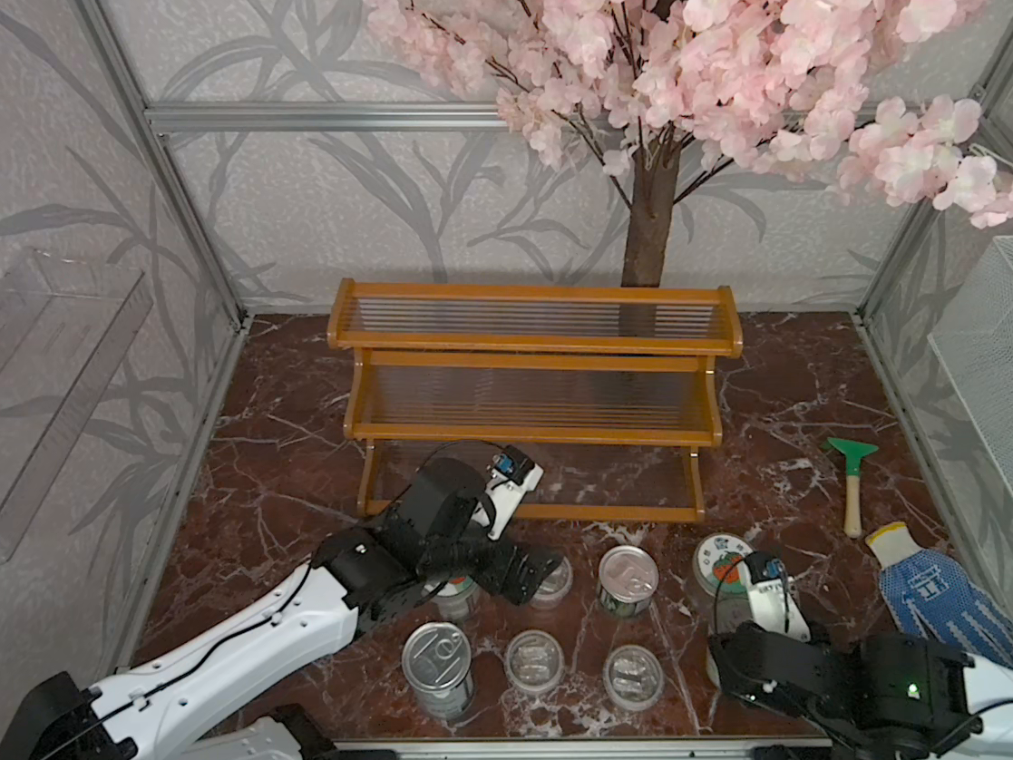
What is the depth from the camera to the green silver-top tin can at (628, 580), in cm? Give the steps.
Edge pixels: (628, 544), (628, 616)
True size ≈ 8.7 cm
Size in the image = 616 − 544 = 72 px
Focal length ≈ 670 px
Distance = focal length × true size / size in the image = 670 × 8.7 / 72 = 81.0 cm
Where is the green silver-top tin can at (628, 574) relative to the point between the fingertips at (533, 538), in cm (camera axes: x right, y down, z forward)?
12.2, 6.3, 6.4
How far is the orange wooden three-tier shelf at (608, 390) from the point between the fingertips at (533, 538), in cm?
39.9
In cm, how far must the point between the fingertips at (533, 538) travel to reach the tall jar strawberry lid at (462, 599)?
12.6
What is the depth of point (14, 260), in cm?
74.9
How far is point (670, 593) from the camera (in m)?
0.899
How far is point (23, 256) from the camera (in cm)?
76.0
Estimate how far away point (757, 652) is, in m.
0.559
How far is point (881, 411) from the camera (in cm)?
109.5
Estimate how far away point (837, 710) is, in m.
0.537
